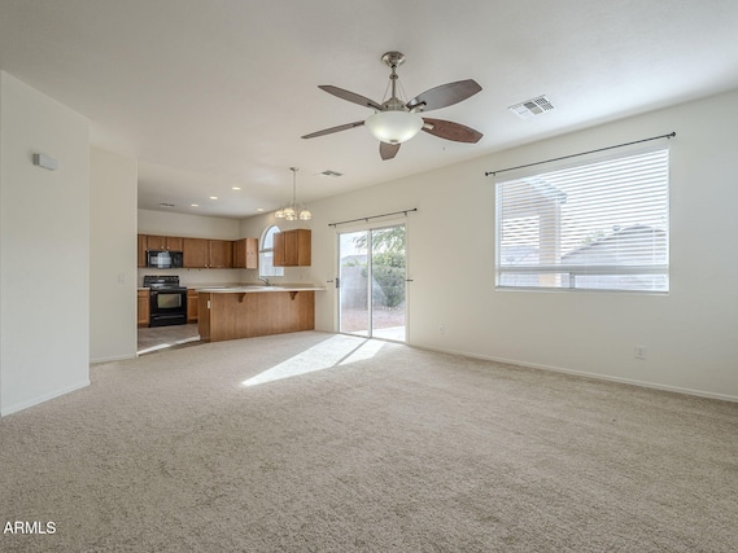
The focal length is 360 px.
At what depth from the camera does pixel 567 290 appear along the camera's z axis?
398 centimetres

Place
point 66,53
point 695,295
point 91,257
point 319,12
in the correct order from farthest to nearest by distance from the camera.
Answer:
1. point 91,257
2. point 695,295
3. point 66,53
4. point 319,12

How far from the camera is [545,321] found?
4.13m

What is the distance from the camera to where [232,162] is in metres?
5.01

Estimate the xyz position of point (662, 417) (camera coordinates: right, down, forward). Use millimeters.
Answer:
(2276, 1096, 2719)

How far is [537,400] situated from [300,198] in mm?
5843

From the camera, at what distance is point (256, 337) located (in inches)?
258

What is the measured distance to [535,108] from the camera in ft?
10.9

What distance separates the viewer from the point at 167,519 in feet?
5.32

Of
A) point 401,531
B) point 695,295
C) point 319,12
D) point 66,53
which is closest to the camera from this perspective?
point 401,531

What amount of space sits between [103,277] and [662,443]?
19.0 ft

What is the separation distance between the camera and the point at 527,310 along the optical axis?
4285 millimetres

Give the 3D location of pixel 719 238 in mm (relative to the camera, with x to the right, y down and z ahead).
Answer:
(3088, -331, 3075)

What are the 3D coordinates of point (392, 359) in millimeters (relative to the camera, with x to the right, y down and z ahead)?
(317, 1097, 4724)

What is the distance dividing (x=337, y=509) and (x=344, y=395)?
1.62 meters

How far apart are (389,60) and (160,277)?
8.21 meters

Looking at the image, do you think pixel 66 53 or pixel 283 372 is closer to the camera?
pixel 66 53

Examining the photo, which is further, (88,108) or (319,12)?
(88,108)

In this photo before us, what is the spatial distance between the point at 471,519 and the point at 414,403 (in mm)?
1488

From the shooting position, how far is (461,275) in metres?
4.95

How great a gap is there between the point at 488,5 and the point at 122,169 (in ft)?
15.4

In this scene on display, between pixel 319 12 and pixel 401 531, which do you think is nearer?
pixel 401 531

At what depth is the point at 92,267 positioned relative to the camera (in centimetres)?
447
